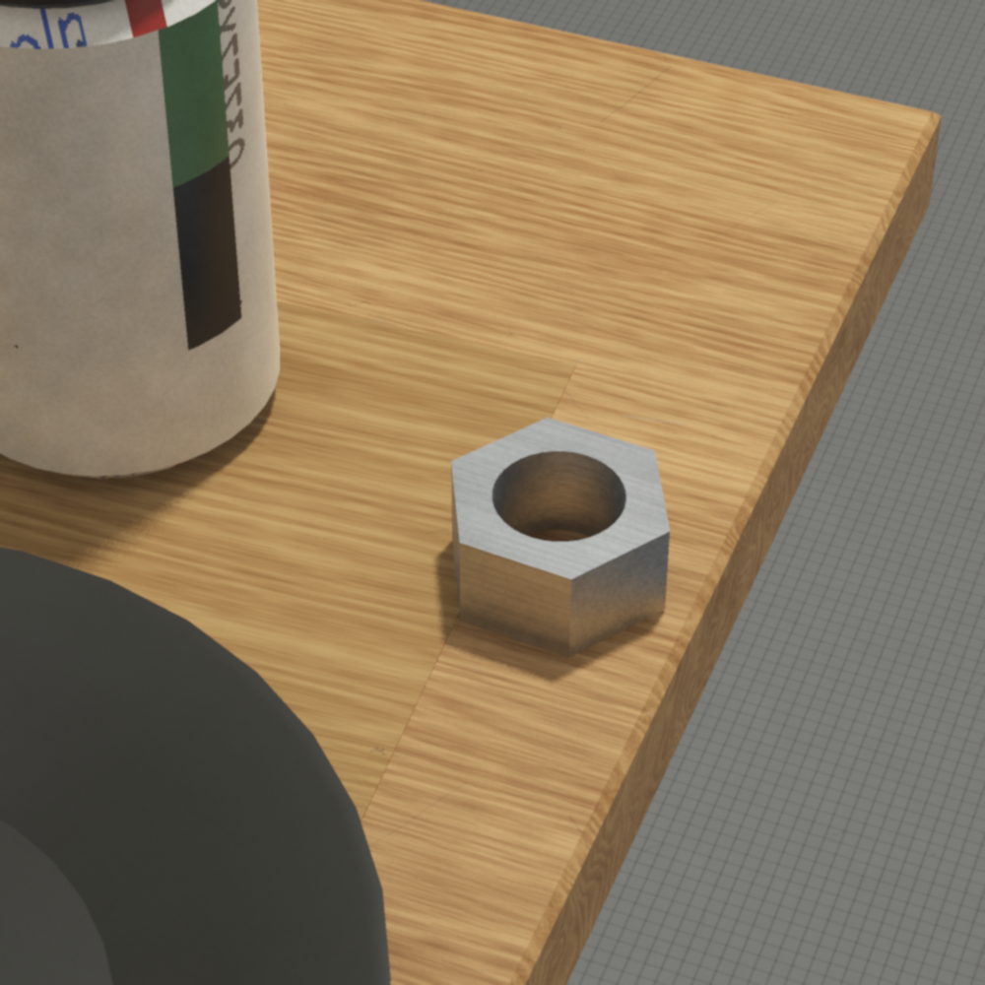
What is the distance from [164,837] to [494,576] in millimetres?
80

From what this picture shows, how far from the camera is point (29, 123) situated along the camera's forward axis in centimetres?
47.3

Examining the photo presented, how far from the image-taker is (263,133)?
513mm

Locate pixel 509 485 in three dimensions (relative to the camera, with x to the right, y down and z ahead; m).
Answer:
(0.003, -0.001, 0.513)

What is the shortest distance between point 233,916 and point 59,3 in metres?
0.156

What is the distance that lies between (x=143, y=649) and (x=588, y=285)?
15.2 cm

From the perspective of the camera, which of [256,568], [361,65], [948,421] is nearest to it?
[256,568]

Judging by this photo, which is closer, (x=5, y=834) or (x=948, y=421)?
(x=5, y=834)

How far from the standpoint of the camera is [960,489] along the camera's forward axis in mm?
1940

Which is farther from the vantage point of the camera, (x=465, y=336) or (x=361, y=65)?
(x=361, y=65)

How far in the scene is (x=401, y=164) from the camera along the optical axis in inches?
24.25

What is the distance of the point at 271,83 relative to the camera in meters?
0.640

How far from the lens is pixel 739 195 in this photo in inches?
23.92

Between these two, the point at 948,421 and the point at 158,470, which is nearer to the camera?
the point at 158,470

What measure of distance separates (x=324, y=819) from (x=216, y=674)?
0.038 meters

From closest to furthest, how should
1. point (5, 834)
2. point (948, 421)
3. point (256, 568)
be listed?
point (5, 834) < point (256, 568) < point (948, 421)

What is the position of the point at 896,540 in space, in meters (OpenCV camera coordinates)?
(0.282, 0.033, 1.901)

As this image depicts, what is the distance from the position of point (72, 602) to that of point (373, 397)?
95mm

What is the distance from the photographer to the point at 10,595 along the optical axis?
487 mm

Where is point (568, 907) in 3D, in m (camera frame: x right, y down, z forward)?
(0.013, 0.071, 0.466)

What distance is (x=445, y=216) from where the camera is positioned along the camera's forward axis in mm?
602

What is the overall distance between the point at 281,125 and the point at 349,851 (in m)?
0.236

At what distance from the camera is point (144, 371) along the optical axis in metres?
0.513
